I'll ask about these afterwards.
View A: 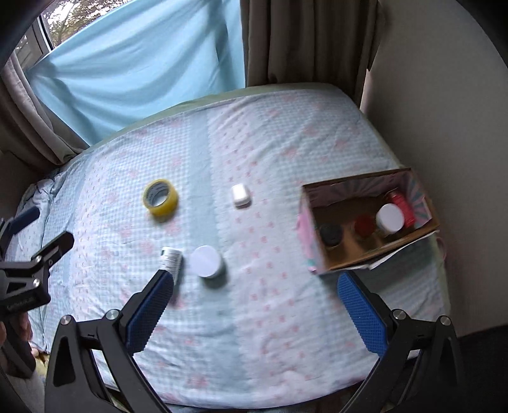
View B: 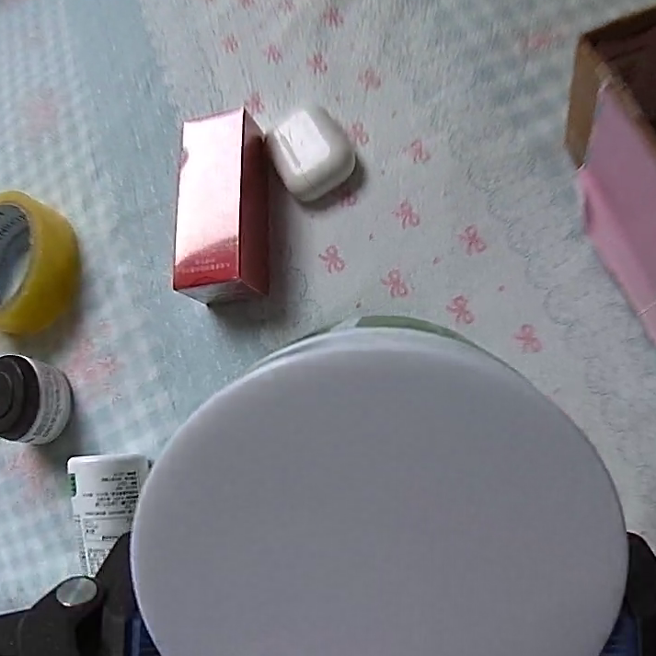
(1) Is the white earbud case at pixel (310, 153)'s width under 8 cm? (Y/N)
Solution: Y.
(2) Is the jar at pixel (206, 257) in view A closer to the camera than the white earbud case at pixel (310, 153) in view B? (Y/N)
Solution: N.
